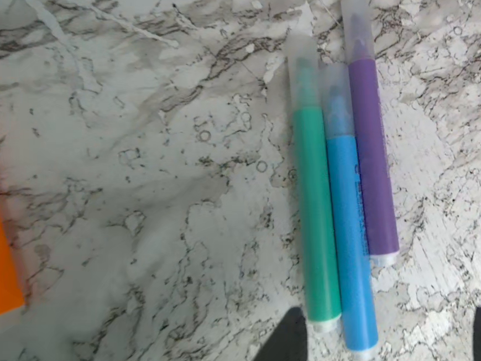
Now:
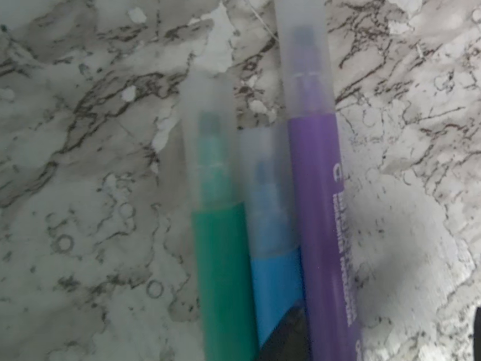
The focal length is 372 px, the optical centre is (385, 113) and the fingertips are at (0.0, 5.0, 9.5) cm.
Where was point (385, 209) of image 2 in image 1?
[402, 123]
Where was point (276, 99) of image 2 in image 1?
[338, 56]
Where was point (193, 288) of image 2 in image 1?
[286, 166]
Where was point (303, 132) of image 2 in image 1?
[360, 70]
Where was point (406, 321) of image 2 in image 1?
[415, 190]
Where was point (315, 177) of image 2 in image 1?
[368, 94]
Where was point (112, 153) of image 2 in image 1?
[238, 82]
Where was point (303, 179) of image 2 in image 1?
[361, 95]
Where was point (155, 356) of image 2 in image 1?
[260, 210]
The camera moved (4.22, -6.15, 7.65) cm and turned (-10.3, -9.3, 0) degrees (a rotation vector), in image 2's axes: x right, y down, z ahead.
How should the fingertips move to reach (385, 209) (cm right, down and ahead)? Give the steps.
In image 1: (402, 123)
Lens distortion: small
With the camera's turn undone = (402, 123) rotated by (10.3, 9.3, 0) degrees = (464, 55)
Parallax in y = 55 - 209 = -154 px
Pixels from centre = 55 - 113 = -58 px
Depth = (focal length * move down - pixels from centre * move ahead) / parallax = (372 * (-6.15) - (-58) * 7.65) / (-154) = (-2287.8 - (-443.7)) / (-154) = -1844.1 / (-154) = 12.0 cm
Right of the camera ~ 0.0 cm
Down from the camera ~ 2.9 cm
Offset = (right, down, depth) - fingertips = (0.0, 2.9, 12.0) - (0.0, 5.0, 9.5) = (0.0, -2.1, 2.5) cm
Between the fingers? no
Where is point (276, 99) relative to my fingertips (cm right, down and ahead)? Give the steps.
In image 1: (338, 56)
Lens distortion: small
With the camera's turn undone = (338, 56) rotated by (10.3, 9.3, 0) degrees = (398, -15)
Parallax in x = 398 - 276 = 122 px
Pixels from centre = 398 - 385 = 13 px
Depth = (focal length * move right - pixels from centre * move ahead) / parallax = (372 * 4.22 - 13 * 7.65) / 122 = (1569.84 - 99.45) / 122 = 1470.39 / 122 = 12.1 cm
Right of the camera = (x - centre x) * depth / focal length = (276 - 385) * 12.1 / 372 = -3.5 cm
Down from the camera = (y - centre y) * depth / focal length = (99 - 113) * 12.1 / 372 = -0.5 cm
Offset = (right, down, depth) - fingertips = (-3.5, -0.5, 12.1) - (0.0, 5.0, 9.5) = (-3.5, -5.5, 2.6) cm
Between the fingers? no
